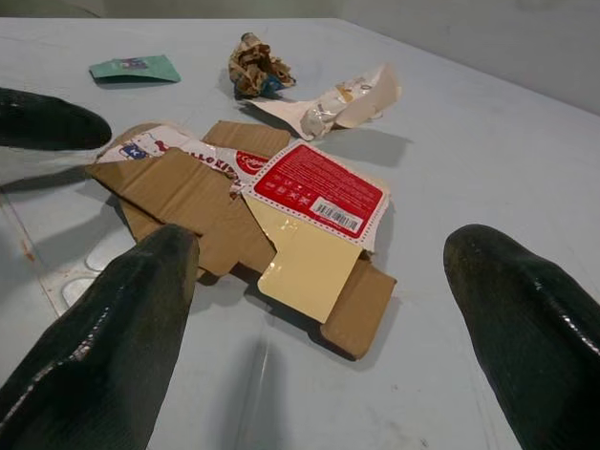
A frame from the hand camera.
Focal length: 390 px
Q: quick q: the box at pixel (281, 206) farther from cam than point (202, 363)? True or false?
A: true
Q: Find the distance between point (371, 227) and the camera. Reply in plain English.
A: Relative to the camera, point (371, 227) sits at a depth of 9.6 inches.
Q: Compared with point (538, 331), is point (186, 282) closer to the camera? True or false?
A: false
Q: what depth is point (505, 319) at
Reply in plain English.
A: The distance from the camera to point (505, 319) is 3.0 inches.
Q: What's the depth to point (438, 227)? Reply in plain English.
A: Point (438, 227) lies at roughly 11.5 inches from the camera.
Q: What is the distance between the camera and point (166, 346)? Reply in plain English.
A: Seen from the camera, point (166, 346) lies at a depth of 3.1 inches.
